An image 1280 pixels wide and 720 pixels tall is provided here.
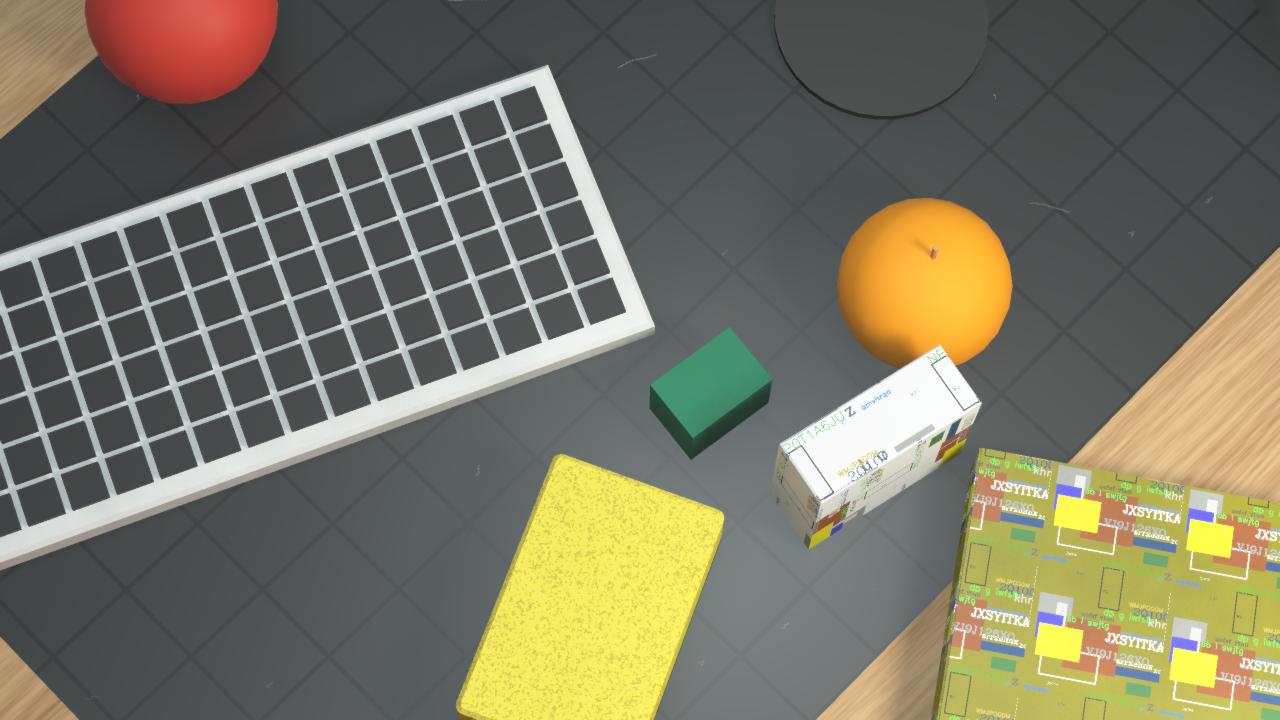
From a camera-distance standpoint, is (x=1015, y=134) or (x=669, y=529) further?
(x=1015, y=134)

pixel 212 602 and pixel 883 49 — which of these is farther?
pixel 883 49

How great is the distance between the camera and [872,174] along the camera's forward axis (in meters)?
1.160

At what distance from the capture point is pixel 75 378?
1113mm

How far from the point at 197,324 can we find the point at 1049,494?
0.363m

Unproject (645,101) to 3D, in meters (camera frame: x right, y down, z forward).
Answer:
(0.002, -0.114, 1.171)

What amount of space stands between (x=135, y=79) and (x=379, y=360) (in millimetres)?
158

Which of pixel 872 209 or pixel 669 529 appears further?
pixel 872 209

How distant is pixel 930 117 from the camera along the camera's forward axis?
116.9 centimetres

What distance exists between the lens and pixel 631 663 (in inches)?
41.46

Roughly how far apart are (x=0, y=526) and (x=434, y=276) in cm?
20.7

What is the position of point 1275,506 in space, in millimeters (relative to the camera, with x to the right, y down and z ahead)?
(259, 60, 1082)

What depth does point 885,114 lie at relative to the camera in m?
1.165

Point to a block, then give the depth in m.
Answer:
(710, 393), 1.094 m

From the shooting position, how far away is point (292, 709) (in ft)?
3.554

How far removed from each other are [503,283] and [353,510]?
0.115m

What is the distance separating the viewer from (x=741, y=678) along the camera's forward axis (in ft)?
3.572

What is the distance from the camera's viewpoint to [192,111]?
116.8 cm
